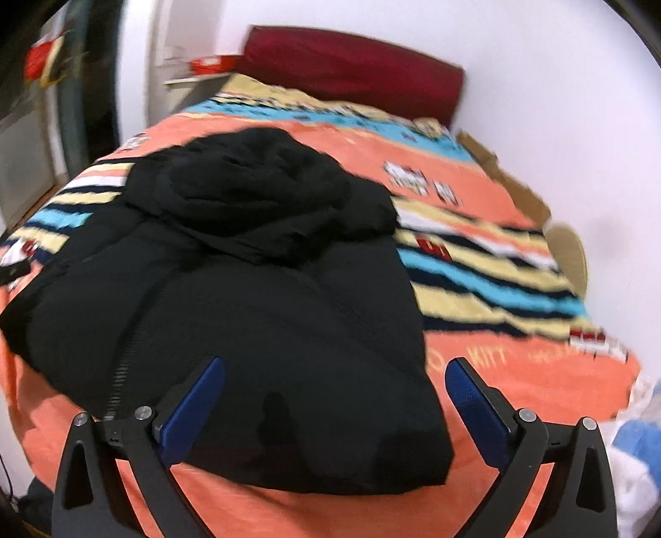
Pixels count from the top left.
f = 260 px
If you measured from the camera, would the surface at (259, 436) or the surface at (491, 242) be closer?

The surface at (259, 436)

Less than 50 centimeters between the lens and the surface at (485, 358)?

Yes

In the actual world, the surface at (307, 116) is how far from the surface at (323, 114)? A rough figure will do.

10 centimeters

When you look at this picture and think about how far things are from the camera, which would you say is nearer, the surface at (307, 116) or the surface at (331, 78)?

The surface at (307, 116)

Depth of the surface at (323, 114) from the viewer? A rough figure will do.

115 centimeters

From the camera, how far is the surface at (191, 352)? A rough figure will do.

15 centimeters

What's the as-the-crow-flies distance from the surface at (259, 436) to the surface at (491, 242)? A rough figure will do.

59 centimeters

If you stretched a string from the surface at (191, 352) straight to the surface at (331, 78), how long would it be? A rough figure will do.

171 centimeters

